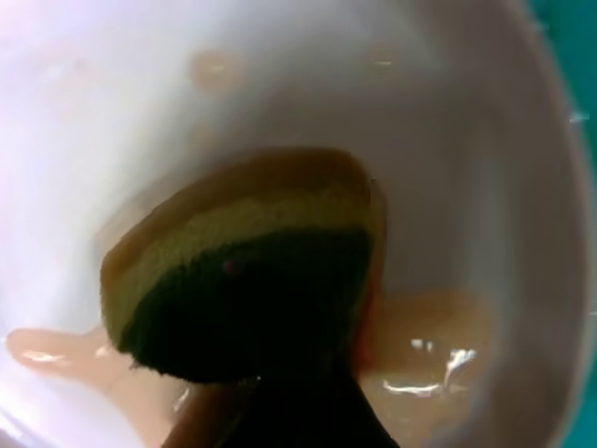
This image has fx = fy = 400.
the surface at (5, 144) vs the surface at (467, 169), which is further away The surface at (5, 144) is the farther one.
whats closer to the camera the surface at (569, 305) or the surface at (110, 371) The surface at (569, 305).
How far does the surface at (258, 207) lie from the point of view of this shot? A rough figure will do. About 86 mm.
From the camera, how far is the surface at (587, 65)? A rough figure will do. 71 mm.
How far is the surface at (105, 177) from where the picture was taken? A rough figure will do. Maybe 95 mm.
